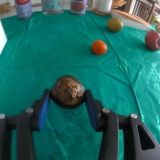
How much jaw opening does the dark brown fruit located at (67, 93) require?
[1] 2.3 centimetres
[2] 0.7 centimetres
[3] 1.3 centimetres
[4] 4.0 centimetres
4

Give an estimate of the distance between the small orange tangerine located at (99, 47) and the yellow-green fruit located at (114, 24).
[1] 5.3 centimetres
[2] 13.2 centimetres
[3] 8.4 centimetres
2

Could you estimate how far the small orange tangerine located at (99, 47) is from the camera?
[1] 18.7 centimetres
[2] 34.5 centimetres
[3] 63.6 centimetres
1

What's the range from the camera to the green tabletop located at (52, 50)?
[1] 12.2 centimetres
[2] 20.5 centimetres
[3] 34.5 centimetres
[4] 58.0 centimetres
2

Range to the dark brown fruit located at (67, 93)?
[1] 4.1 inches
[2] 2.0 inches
1

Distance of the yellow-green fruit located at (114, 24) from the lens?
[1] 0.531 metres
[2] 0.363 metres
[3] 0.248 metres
3

